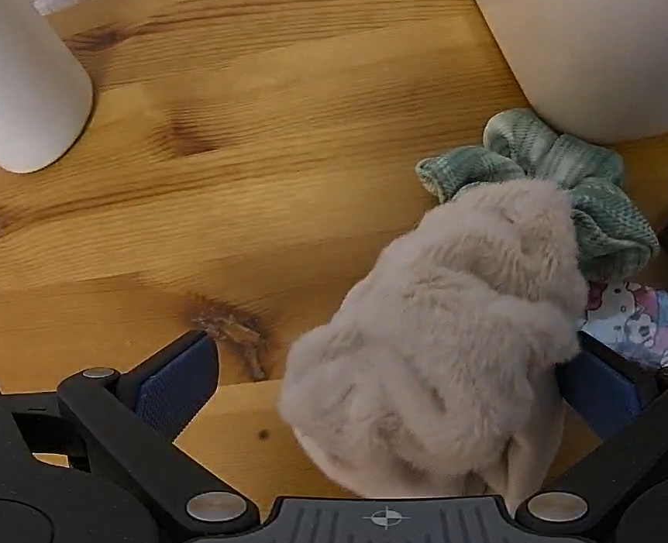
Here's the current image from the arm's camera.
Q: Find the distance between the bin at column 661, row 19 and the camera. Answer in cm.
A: ~12.5 cm
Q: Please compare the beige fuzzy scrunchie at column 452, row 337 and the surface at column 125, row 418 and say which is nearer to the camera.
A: the surface at column 125, row 418
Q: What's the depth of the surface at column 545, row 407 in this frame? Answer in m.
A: ~0.119 m
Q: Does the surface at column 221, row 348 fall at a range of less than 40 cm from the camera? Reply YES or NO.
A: YES
